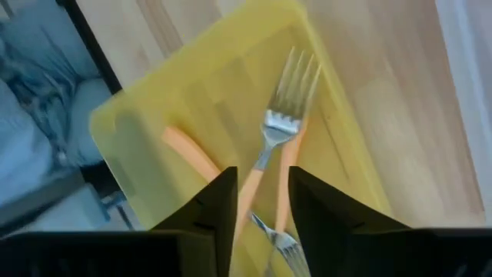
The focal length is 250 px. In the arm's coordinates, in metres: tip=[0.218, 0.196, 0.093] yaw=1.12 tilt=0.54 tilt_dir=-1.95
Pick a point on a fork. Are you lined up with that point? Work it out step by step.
Fork: at (289, 103)
Where the gripper would land: (322, 122)
Gap right in the image ≈ -0.024 m
Gap up in the image ≈ 0.011 m
Image right, in the arm's axes = (cos(yaw), sin(yaw)) = (cos(1.12), sin(1.12)) = (0.436, 0.900)
Image up, in the arm's axes = (-sin(yaw), cos(yaw)) = (-0.900, 0.436)
Move = gap right · image right + gap up · image up = -0.024 · (0.436, 0.900) + 0.011 · (-0.900, 0.436) = (-0.020, -0.017) m
Target = tip + move = (0.218, 0.196) + (-0.020, -0.017) = (0.198, 0.179) m
Distance to move = √((-0.020)² + (-0.017)²) = 0.026 m
Lined up (within 0.02 m)? 0.026 ≥ 0.02, so no
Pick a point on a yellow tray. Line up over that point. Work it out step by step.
Yellow tray: at (204, 95)
Where the gripper would land: (322, 122)
Gap right in the image ≈ -0.101 m
Gap up in the image ≈ 0.008 m
Image right, in the arm's axes = (cos(yaw), sin(yaw)) = (cos(1.12), sin(1.12)) = (0.436, 0.900)
Image up, in the arm's axes = (-sin(yaw), cos(yaw)) = (-0.900, 0.436)
Move = gap right · image right + gap up · image up = -0.101 · (0.436, 0.900) + 0.008 · (-0.900, 0.436) = (-0.051, -0.087) m
Target = tip + move = (0.218, 0.196) + (-0.051, -0.087) = (0.167, 0.109) m
Distance to move = √((-0.051)² + (-0.087)²) = 0.101 m
Lined up before the move (within 0.02 m)? 0.101 ≥ 0.02, so no
